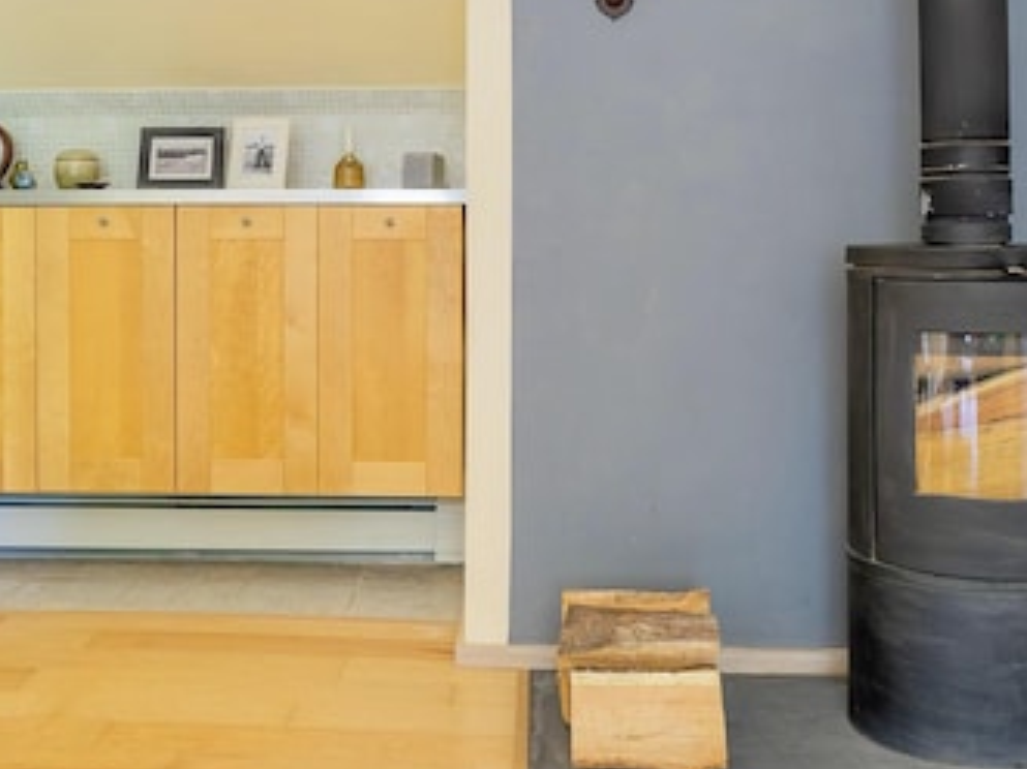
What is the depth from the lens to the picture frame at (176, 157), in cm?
327.0
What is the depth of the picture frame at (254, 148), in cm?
324.2
